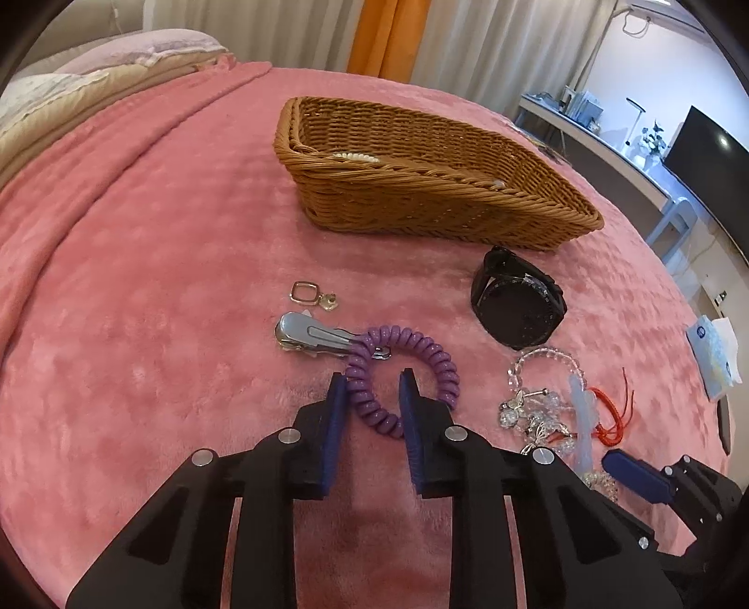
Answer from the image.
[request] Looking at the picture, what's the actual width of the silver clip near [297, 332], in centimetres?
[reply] 1.4cm
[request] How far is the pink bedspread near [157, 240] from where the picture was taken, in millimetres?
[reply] 146mm
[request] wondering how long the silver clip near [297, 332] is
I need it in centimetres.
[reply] 3.6cm
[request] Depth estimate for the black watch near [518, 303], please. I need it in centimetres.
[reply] 14.5cm
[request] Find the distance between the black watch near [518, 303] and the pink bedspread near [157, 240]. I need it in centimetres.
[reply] 22.6cm
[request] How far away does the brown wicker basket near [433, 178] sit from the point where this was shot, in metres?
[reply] 0.138m
